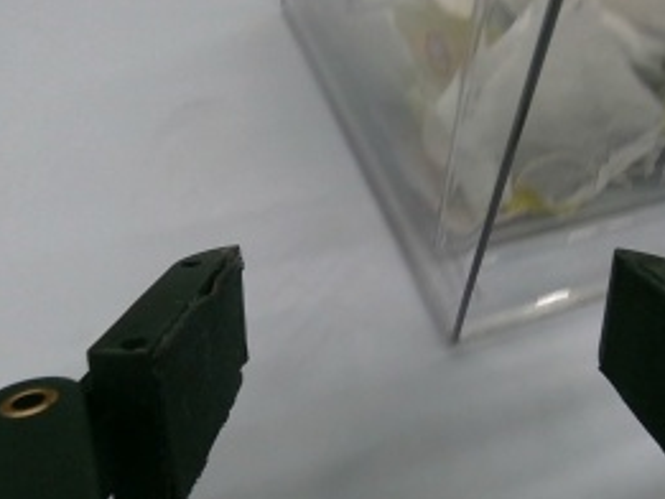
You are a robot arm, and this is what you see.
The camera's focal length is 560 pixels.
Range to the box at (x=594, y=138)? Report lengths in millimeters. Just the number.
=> 142
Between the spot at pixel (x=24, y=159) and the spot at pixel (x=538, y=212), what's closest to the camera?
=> spot at pixel (x=538, y=212)
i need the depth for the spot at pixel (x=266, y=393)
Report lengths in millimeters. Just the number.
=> 140
